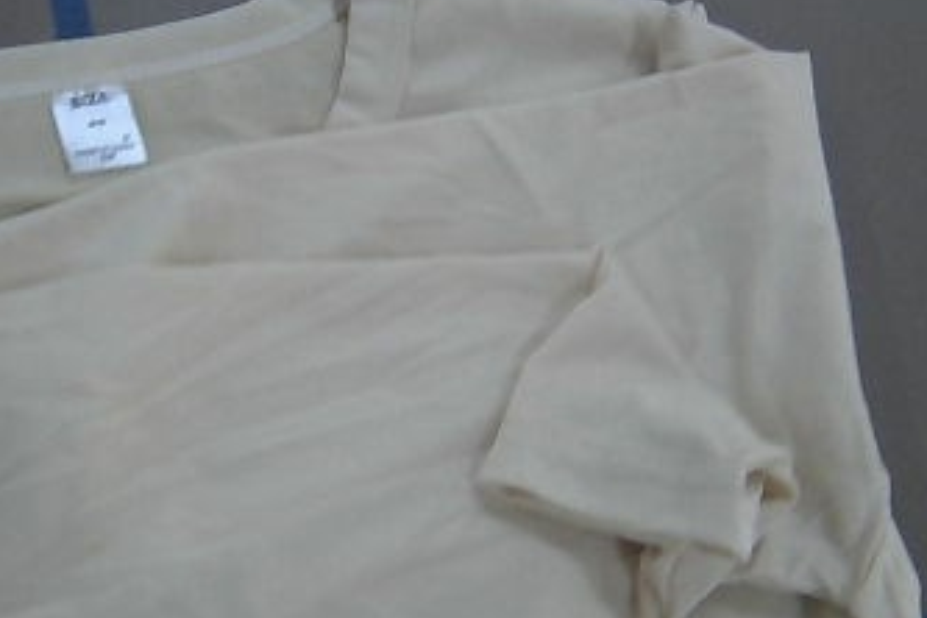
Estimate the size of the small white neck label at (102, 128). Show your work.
Physical span ≈ 2.0 cm
Opposite edges: (62, 138), (135, 120)
Span in pixels = √((135 − 62)² + (138 − 120)²) = 75 px
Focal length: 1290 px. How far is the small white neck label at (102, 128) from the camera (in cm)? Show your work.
Distance from the camera = focal length × physical span ÷ span in pixels = 1290 × 2.0 ÷ 75 = 34.4 cm
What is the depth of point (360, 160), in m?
0.360
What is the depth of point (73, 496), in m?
0.316
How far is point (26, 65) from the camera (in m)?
0.352
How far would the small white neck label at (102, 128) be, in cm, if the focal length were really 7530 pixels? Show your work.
Distance from the camera = focal length × physical span ÷ span in pixels = 7530 × 2.0 ÷ 75 = 200.8 cm
